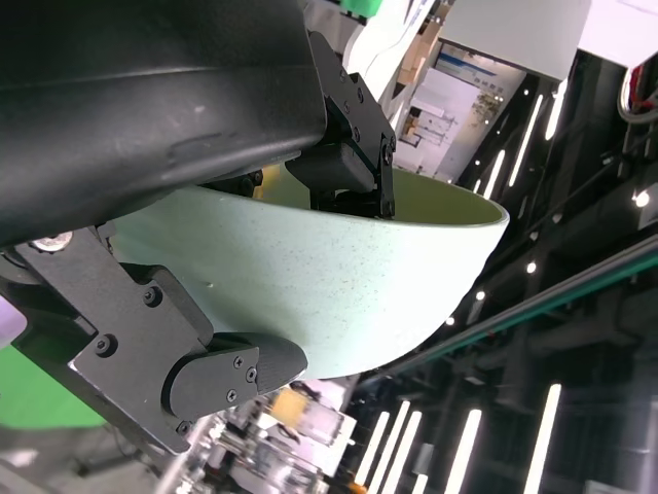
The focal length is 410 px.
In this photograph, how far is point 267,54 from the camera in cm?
8.2

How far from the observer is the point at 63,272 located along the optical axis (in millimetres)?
68

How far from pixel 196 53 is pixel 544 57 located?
121.5 centimetres

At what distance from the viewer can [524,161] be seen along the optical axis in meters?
5.740

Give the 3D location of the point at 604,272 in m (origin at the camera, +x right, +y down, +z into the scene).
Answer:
(2.426, 0.219, 3.596)

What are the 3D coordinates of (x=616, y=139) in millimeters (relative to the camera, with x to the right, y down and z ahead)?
(3311, -1282, 4682)

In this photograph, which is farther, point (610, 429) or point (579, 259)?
point (579, 259)

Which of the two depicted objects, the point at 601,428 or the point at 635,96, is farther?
the point at 635,96

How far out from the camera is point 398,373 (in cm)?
688.3

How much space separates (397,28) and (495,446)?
471.4 cm

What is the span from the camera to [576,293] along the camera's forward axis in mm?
3997

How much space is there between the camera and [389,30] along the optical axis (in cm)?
114.6

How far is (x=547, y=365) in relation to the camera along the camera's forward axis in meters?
4.305

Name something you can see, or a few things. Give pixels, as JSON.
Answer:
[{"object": "bowl", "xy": [339, 278]}]

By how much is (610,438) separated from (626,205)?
7.005 feet

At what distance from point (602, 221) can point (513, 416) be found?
2.318 metres

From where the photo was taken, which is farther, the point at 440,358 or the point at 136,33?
the point at 440,358

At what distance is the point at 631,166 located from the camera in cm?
420.4
